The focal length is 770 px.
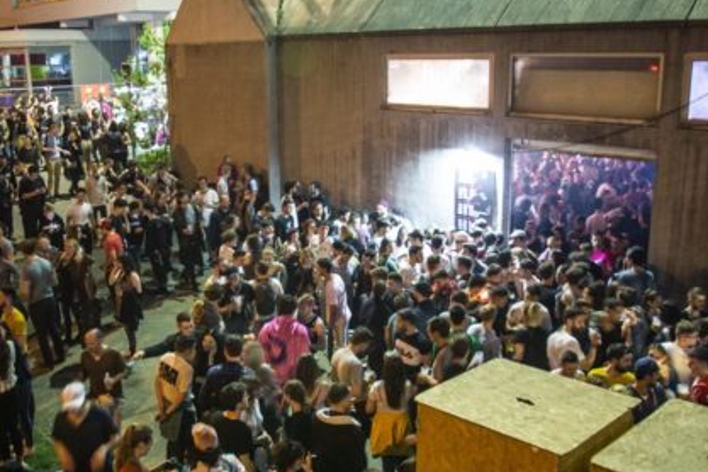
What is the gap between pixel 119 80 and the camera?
108 ft

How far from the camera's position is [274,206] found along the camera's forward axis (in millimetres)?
17005

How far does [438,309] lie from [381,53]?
290 inches

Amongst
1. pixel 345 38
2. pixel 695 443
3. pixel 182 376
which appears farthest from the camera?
pixel 345 38

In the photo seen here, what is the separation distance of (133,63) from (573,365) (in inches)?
976

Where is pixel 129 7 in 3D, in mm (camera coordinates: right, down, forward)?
(-11047, -11160, 38104)

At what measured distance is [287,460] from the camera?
18.0ft

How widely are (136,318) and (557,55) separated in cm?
757

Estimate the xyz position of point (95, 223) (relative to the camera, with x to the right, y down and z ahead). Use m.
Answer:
(-4.69, -0.22, 13.89)

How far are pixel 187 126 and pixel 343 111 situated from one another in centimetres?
597

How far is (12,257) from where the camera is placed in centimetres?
1046

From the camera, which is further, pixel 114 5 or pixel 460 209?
pixel 114 5

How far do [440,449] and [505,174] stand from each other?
9.55m

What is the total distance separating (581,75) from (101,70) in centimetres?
3387

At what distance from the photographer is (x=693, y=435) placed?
162 inches

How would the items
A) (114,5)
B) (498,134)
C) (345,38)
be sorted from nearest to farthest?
(498,134) → (345,38) → (114,5)

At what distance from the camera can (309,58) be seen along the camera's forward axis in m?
16.8

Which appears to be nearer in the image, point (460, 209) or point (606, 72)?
point (606, 72)

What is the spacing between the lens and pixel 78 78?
3898cm

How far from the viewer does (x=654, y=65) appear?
1133 cm

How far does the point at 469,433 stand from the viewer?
425 centimetres

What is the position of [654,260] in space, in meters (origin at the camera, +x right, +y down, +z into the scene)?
(4.46, 0.38, 11.71)

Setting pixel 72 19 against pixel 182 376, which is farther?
pixel 72 19
